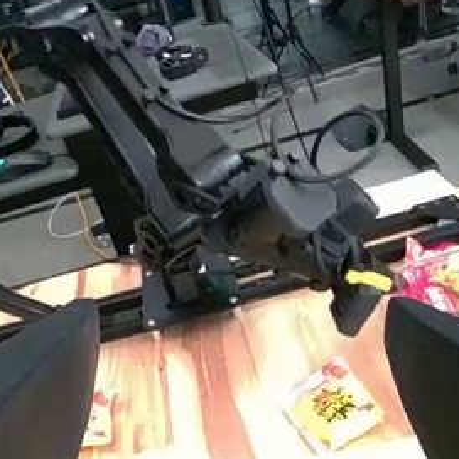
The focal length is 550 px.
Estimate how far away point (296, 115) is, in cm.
321.5
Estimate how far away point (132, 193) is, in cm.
62.0
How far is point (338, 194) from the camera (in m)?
0.523
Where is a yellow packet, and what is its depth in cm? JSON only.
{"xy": [331, 409], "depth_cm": 53.8}
